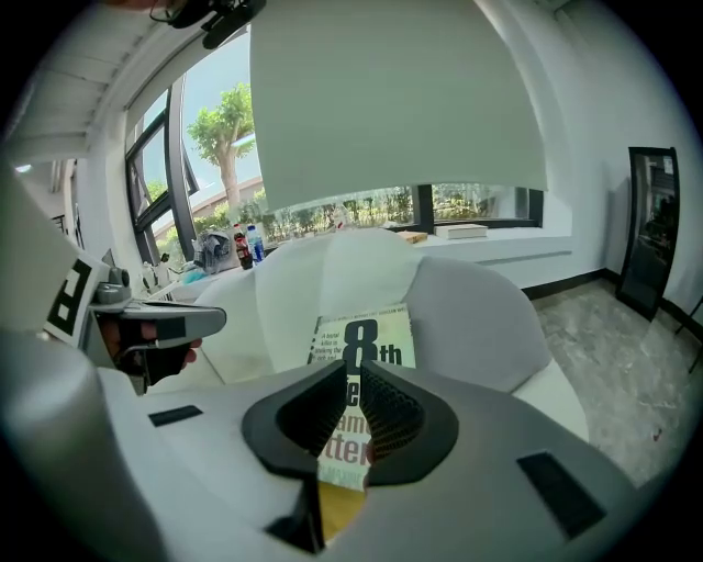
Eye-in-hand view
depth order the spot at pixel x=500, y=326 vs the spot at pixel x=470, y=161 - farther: spot at pixel x=470, y=161
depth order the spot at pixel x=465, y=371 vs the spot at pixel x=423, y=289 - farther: spot at pixel x=423, y=289
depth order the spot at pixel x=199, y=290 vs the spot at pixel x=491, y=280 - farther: spot at pixel x=199, y=290
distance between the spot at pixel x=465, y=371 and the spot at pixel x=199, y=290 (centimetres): 120.0
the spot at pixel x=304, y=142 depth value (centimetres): 65.2
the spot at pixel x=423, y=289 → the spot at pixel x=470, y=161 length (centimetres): 83.6
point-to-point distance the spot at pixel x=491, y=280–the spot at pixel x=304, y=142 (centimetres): 90.7
